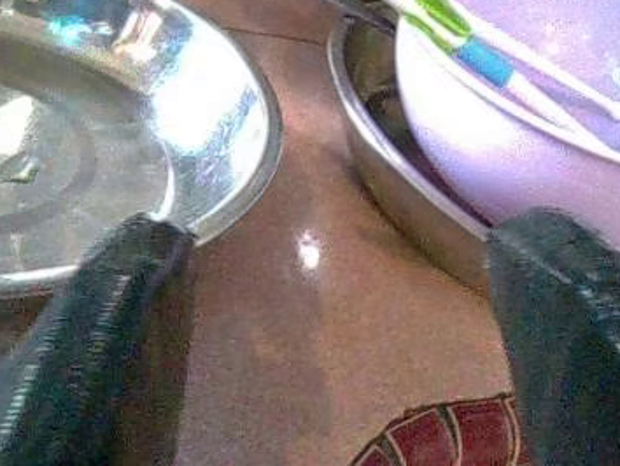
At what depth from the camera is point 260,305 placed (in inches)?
7.42

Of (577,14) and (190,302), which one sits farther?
(577,14)

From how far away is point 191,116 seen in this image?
20.2 centimetres

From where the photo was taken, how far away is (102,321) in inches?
2.66

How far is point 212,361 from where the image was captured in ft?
0.56

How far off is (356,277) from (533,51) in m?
0.13

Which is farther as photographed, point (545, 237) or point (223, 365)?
point (223, 365)

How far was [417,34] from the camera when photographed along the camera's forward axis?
8.09 inches

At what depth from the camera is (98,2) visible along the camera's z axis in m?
0.22

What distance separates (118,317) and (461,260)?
0.16 metres

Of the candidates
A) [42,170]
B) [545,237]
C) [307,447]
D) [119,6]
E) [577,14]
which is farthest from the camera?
[577,14]

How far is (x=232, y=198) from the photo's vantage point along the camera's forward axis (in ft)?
0.53

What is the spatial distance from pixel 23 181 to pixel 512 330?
142mm

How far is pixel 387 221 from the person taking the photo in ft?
0.77

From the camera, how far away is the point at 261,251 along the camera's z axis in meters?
0.20

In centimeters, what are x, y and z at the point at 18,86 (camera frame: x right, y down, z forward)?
(-8.8, -4.4, 20.7)

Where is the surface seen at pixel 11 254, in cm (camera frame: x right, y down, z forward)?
(-7.2, 0.5, 16.7)

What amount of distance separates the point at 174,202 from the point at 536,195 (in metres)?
0.10

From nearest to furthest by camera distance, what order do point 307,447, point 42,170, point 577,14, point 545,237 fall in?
point 545,237 < point 307,447 < point 42,170 < point 577,14

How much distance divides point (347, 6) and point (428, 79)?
2.69 inches

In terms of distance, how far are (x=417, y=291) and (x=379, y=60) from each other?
0.311 feet

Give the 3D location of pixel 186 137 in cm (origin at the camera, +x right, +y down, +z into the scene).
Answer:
(-3.5, -2.7, 20.0)

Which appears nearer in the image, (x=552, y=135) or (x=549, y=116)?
(x=552, y=135)
